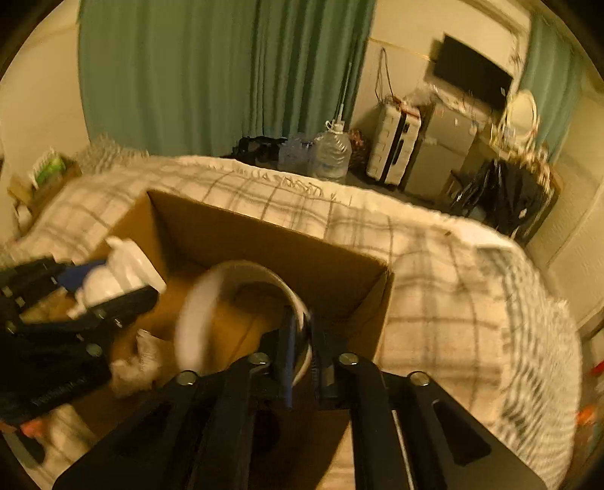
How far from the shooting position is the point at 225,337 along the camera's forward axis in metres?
0.21

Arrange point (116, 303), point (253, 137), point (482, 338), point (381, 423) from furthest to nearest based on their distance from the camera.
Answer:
point (253, 137), point (482, 338), point (116, 303), point (381, 423)

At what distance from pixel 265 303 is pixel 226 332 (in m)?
0.05

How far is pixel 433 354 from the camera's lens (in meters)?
0.17

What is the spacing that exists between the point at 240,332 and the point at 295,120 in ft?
6.94

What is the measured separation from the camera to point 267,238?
0.16 meters

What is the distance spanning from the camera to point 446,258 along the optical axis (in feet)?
0.84

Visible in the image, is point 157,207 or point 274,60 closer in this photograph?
point 157,207

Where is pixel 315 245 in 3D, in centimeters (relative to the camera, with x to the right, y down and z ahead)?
(0.9, -0.5, 15.2)

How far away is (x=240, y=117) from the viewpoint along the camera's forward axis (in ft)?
5.71

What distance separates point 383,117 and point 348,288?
5.386ft

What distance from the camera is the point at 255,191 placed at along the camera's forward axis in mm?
339

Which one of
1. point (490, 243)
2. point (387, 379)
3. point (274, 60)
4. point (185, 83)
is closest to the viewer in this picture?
point (387, 379)

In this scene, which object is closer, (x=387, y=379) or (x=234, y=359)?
(x=387, y=379)

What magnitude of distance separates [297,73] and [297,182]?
68.42 inches

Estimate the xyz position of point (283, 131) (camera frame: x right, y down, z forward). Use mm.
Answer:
(-174, -1153, 1996)

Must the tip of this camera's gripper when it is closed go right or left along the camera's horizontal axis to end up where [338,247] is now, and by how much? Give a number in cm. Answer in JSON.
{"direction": "right", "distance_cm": 2.2}

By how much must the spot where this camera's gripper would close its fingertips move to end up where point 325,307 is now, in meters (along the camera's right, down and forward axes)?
(0.020, 0.012, 0.075)

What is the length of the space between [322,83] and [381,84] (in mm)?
510

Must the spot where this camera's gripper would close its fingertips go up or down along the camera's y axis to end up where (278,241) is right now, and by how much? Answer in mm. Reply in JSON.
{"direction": "up", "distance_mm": 44}

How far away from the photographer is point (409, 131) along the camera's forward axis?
1.33 m

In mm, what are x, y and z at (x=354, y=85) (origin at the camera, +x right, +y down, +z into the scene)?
(439, -1399, 1541)

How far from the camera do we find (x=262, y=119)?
6.274 ft

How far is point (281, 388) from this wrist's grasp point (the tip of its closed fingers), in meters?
0.06

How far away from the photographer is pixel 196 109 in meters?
1.12

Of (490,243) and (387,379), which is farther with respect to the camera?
(490,243)

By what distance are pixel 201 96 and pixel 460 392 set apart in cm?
164.9
